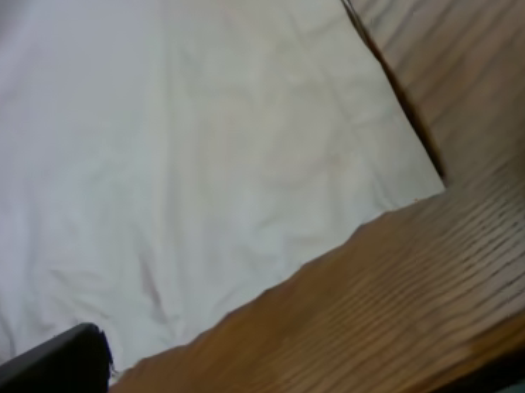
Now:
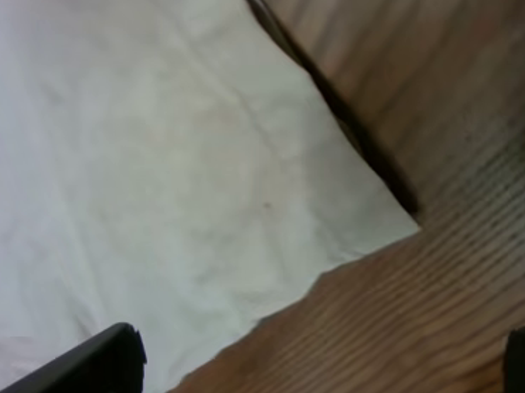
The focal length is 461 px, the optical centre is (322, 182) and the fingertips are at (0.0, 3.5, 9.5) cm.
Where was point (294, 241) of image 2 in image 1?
[350, 190]
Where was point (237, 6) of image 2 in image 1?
[339, 13]
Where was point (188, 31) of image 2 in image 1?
[298, 26]
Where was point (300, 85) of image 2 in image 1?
[375, 71]
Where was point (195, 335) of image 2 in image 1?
[246, 274]
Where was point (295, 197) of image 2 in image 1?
[358, 154]
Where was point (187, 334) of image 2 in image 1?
[239, 273]
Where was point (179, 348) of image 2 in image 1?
[228, 285]
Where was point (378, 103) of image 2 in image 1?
[423, 92]
